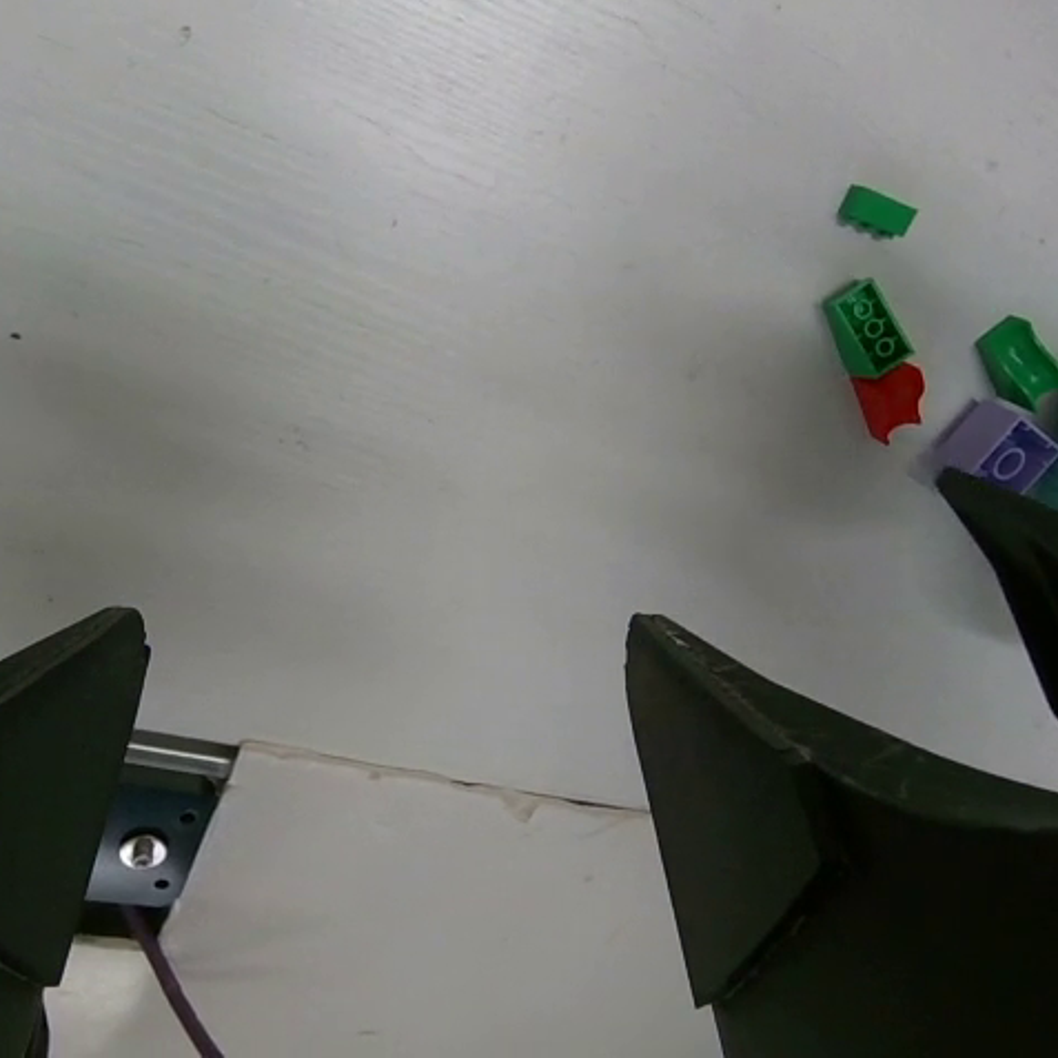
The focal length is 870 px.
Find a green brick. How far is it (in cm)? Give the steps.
Location: (875, 347)
Endpoints: (841, 292), (888, 372)
Apparent size = sqrt((888 - 841)**2 + (372 - 292)**2) = 93 px
Actual size ~ 3.4 cm
Distance from the camera = focal length * actual size / apparent size = 870 * 3.4 / 93 = 31.8 cm
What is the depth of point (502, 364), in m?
0.30
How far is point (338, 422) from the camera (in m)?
0.30
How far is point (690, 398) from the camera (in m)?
0.32
